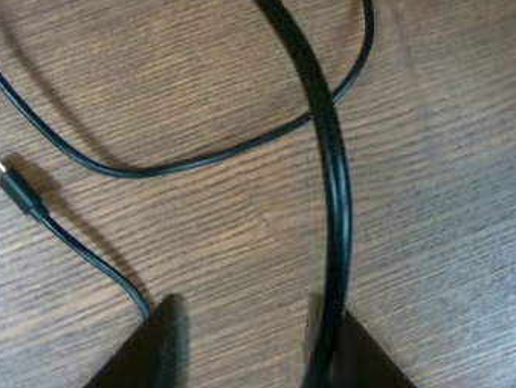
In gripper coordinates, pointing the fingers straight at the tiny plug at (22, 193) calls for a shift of 8 centimetres to the left and 2 centimetres down.
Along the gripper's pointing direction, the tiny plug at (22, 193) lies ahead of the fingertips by 8 centimetres.
